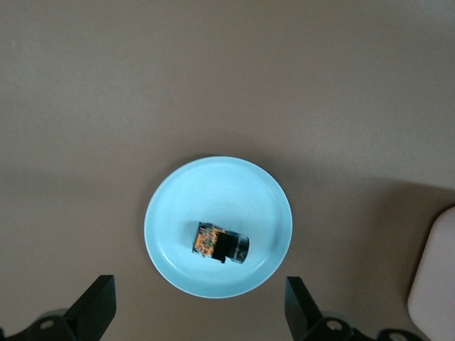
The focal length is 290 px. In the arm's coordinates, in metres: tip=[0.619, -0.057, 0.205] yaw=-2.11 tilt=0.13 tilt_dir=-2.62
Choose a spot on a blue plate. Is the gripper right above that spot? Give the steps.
Blue plate: at (228, 192)
Where the gripper would land: (191, 207)
Offset right in the picture ≈ 0.047 m
Offset up in the picture ≈ 0.017 m
Picture right, in the arm's axes = (cos(yaw), sin(yaw)) = (cos(-2.11), sin(-2.11)) = (-0.513, -0.858)
Picture up, in the arm's axes = (-sin(yaw), cos(yaw)) = (0.858, -0.513)
Move = offset right · picture right + offset up · picture up = 0.047 · (-0.513, -0.858) + 0.017 · (0.858, -0.513) = (-0.010, -0.049) m
New position = tip + move = (0.619, -0.057) + (-0.010, -0.049) = (0.609, -0.106) m
Length of the move = √((-0.010)² + (-0.049)²) = 0.050 m
Lined up (within 0.02 m)? 0.050 ≥ 0.02, so no
